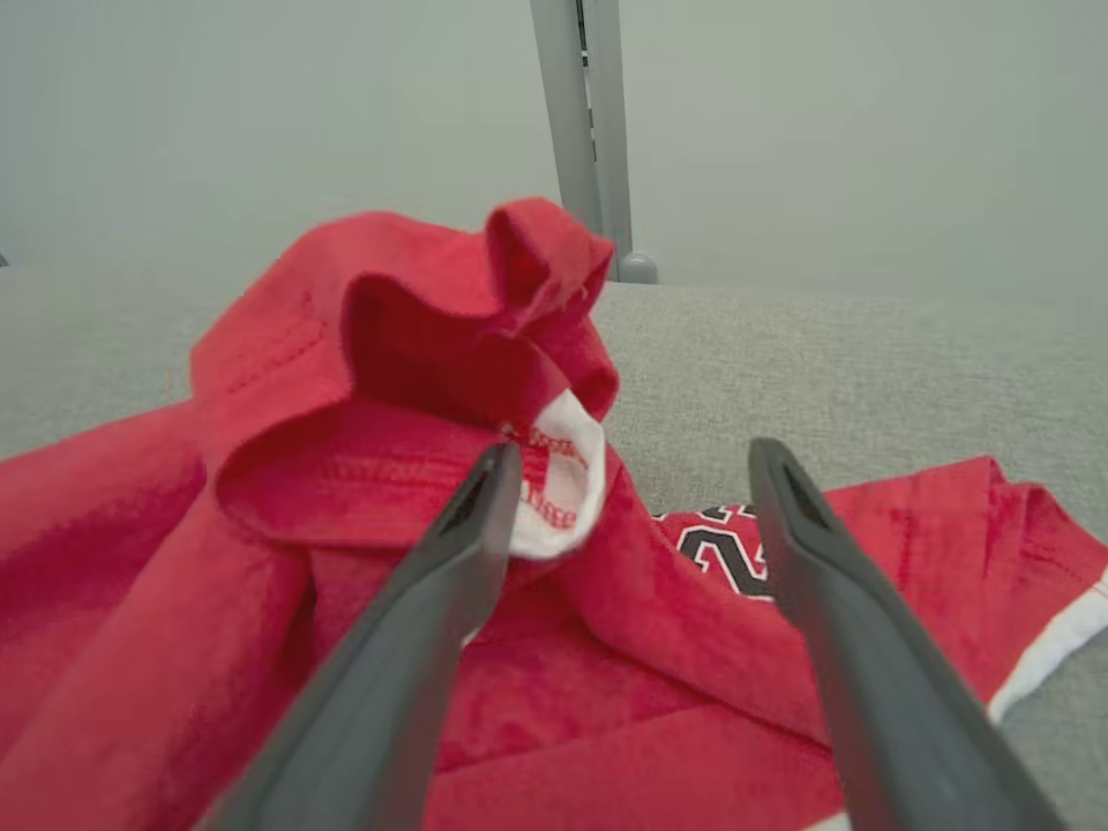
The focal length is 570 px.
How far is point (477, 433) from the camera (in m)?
0.112
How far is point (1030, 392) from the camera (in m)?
0.213
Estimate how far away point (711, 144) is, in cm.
51.1
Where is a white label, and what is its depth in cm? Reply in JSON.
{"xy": [567, 485], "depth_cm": 11.2}
